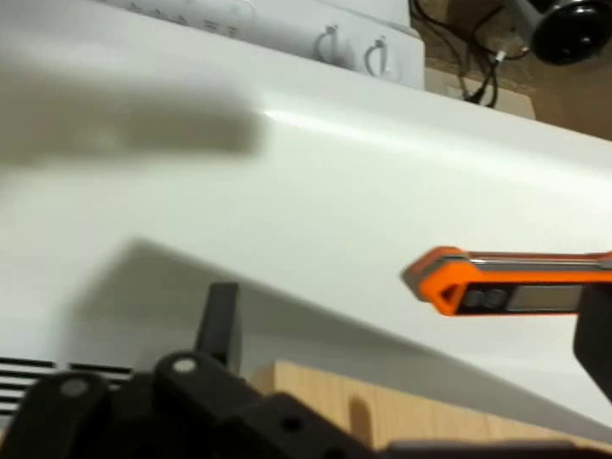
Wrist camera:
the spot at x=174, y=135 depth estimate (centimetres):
28.8
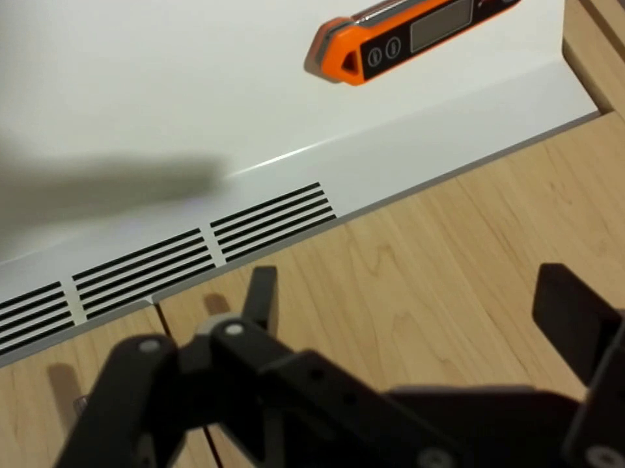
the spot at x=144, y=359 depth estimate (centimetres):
10.2
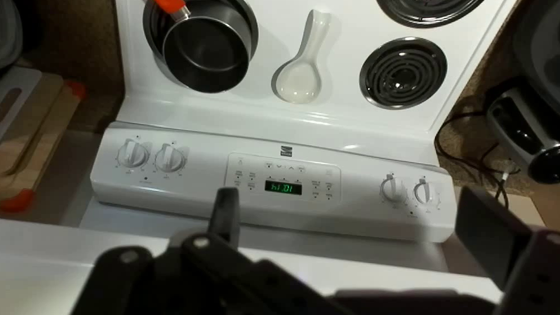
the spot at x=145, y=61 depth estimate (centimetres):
89.2
